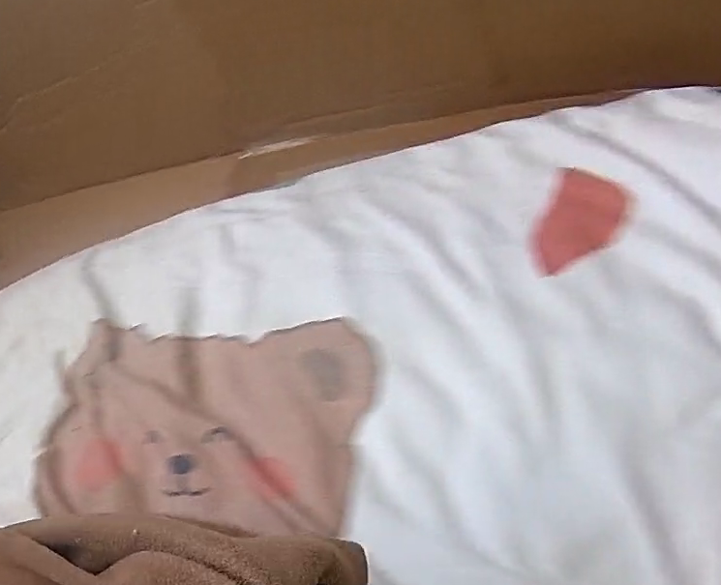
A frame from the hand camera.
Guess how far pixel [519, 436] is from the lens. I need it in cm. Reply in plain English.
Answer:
The range from the camera to pixel [519, 436] is 31.4 cm.
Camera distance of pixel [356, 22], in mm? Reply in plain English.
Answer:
In camera coordinates, pixel [356, 22] has a depth of 478 mm.
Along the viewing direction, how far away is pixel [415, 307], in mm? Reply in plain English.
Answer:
Along the camera's viewing axis, pixel [415, 307] is 384 mm out.
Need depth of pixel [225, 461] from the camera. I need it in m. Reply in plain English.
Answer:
Seen from the camera, pixel [225, 461] lies at a depth of 0.352 m.
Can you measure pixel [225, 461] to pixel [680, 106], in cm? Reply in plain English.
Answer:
Between pixel [225, 461] and pixel [680, 106], the distance is 33.8 cm.
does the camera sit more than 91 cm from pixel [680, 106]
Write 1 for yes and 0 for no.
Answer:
0
